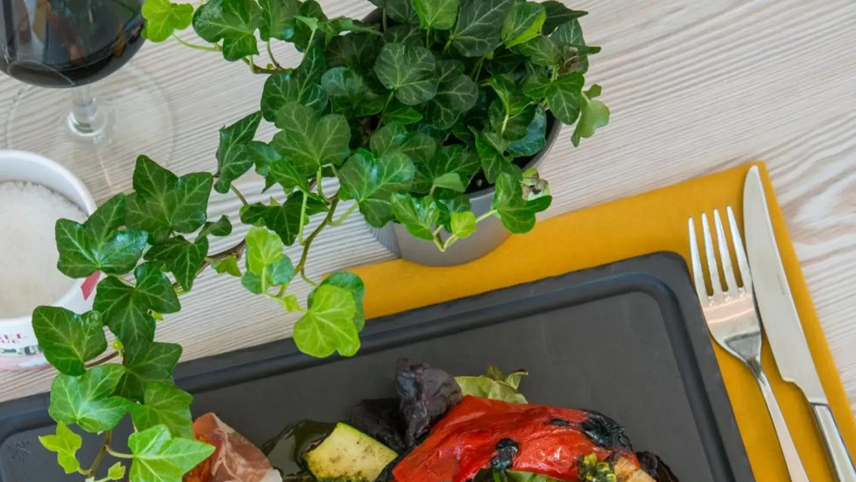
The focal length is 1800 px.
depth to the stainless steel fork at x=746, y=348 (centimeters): 78.5
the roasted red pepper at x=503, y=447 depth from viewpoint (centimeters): 71.0
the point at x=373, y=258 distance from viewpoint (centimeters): 79.9
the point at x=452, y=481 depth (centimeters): 71.6
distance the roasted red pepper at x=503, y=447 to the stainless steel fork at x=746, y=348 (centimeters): 14.4
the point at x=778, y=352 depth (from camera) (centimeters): 78.4
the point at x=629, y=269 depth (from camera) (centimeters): 78.6
